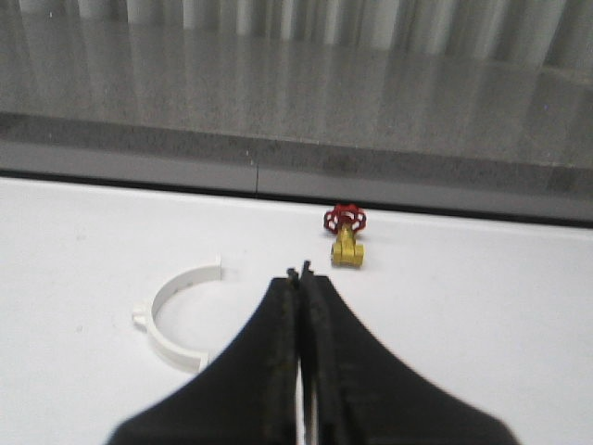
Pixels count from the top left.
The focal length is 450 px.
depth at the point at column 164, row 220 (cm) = 55.7
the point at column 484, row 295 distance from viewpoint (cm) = 49.0
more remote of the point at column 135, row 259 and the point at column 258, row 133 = point at column 258, row 133
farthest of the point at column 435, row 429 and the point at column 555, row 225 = point at column 555, row 225
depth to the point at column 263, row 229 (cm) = 55.9
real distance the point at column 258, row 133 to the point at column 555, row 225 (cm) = 42.3
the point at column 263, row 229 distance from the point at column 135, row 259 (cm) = 15.1
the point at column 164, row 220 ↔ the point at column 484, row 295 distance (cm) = 37.7
